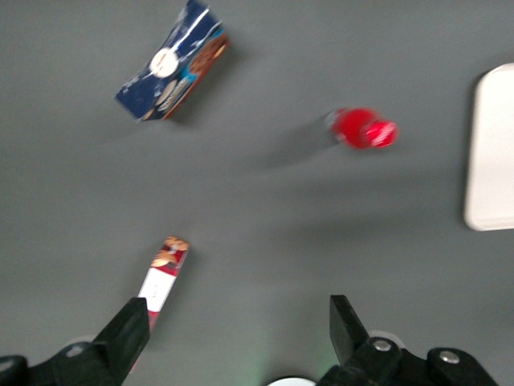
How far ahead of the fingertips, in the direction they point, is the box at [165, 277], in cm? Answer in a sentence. The box at [165, 277] lies ahead of the gripper tips, along the gripper axis, by 31.6 centimetres.
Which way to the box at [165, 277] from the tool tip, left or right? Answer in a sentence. Aligning the TCP with the box at [165, 277] requires a shift to the left.
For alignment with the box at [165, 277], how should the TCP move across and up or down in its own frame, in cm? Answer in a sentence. The sideways and vertical offset from the gripper's axis to the box at [165, 277] is 13.6 centimetres left and 12.9 centimetres down.
